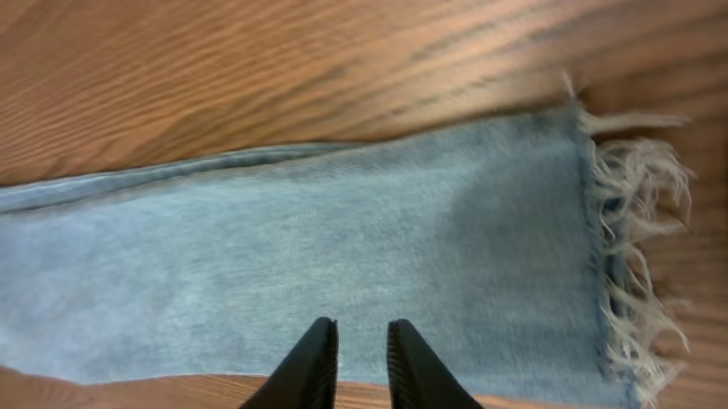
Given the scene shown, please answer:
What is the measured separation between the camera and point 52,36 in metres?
0.250

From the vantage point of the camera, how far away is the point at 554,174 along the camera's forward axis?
147 millimetres

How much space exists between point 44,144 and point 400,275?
0.311 meters

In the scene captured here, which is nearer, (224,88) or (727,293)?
(727,293)

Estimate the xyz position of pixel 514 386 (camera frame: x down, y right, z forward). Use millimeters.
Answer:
(95, 79, 188)

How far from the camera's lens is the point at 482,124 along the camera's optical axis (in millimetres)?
154

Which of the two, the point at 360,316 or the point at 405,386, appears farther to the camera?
the point at 360,316

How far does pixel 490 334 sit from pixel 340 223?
9.6 cm

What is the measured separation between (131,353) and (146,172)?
0.690ft

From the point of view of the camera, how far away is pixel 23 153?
320 millimetres

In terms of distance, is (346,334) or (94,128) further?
(94,128)

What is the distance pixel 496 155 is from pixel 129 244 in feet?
0.942

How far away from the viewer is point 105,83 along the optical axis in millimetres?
244

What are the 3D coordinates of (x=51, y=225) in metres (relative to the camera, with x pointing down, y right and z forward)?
(0.021, -0.286, 0.338)

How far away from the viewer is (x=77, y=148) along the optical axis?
0.927 feet

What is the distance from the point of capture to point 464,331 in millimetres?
190

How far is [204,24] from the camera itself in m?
0.195

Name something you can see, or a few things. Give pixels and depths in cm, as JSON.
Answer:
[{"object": "frayed hem", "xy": [637, 228], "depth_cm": 14.2}]
